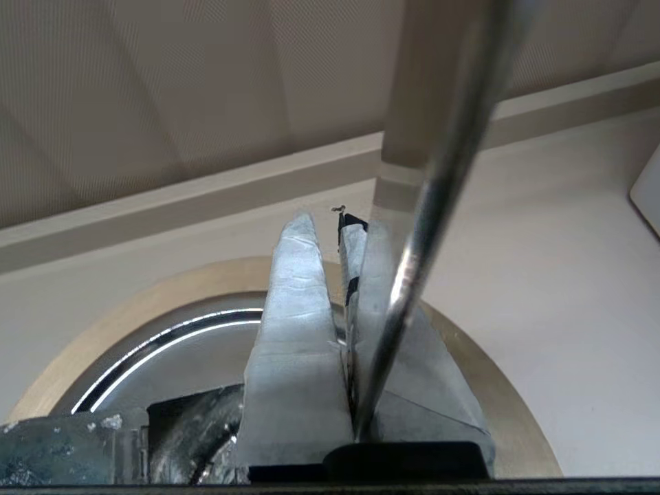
<question>So how far away from us is the spot at pixel 364,63 in this picture? A rough figure will do.</question>
<answer>26 centimetres</answer>
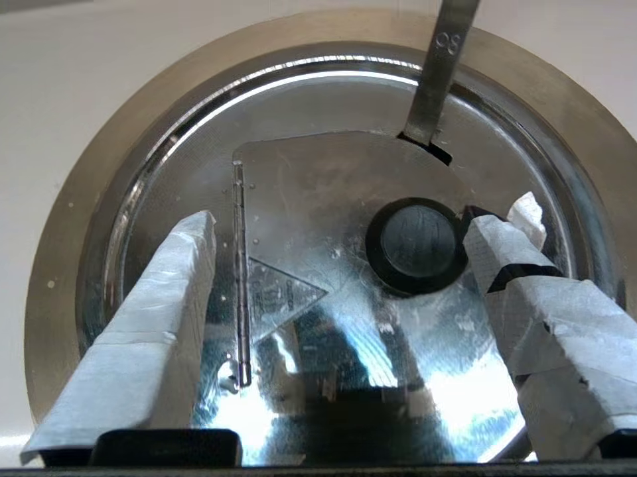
<question>So how far away from us is the spot at pixel 300,316 in this picture? A rough figure will do.</question>
<answer>19 centimetres</answer>
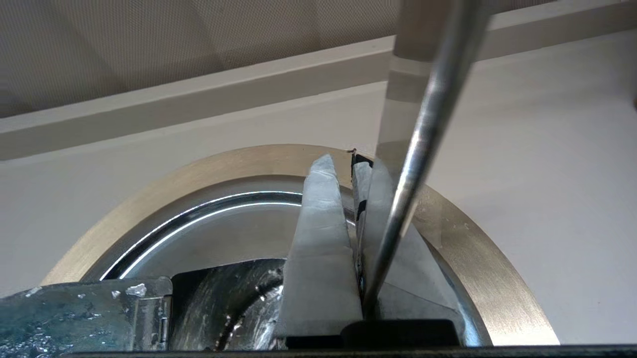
<question>So how far away from us is the spot at pixel 219,259 in this picture? A rough figure will do.</question>
<answer>19 centimetres</answer>
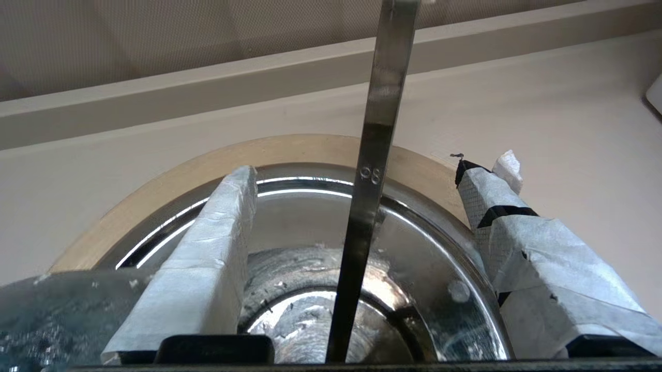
<question>So how far away from us is the spot at pixel 203,41 in this picture? A rough figure will do.</question>
<answer>22 centimetres</answer>
